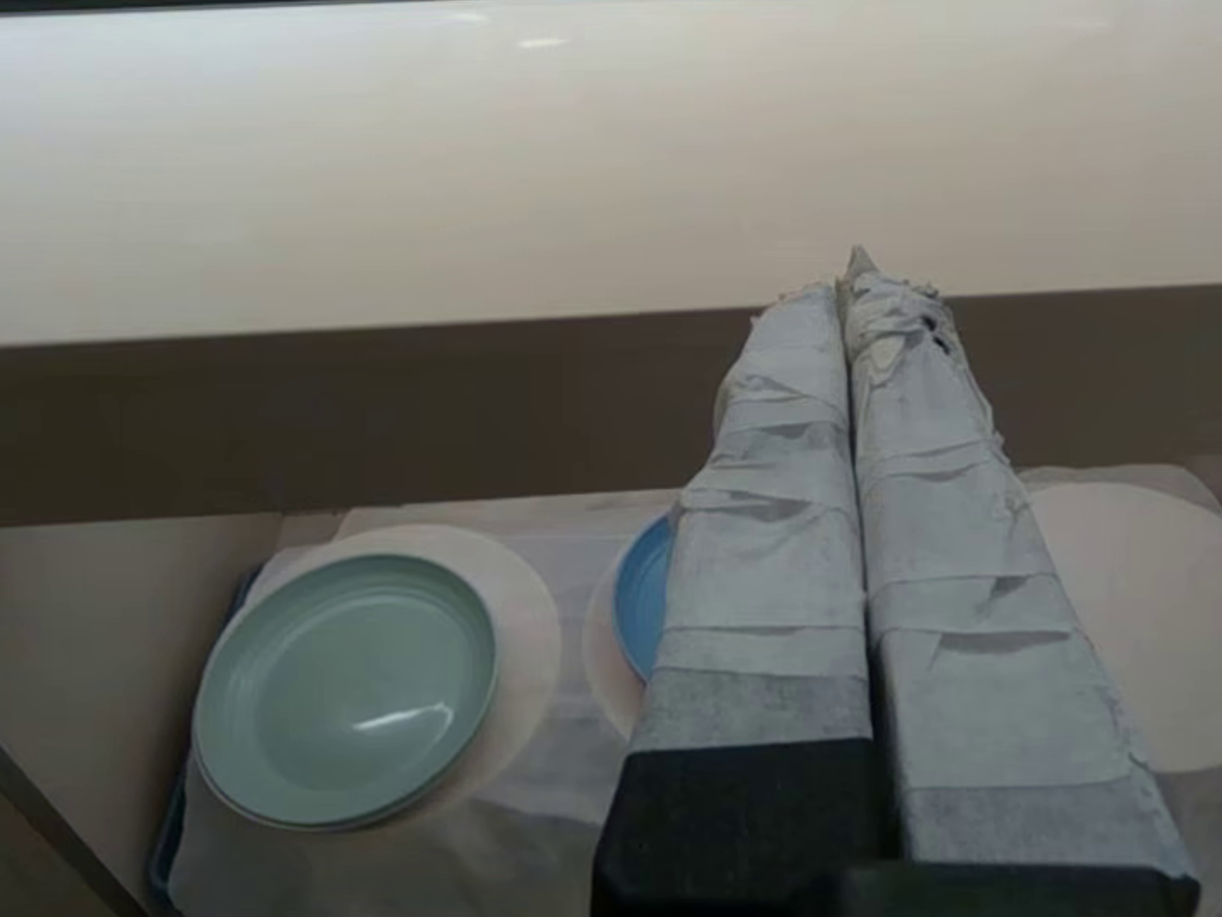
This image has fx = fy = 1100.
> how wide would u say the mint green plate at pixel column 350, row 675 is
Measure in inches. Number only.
7.4
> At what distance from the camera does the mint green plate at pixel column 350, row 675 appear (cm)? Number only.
72.6
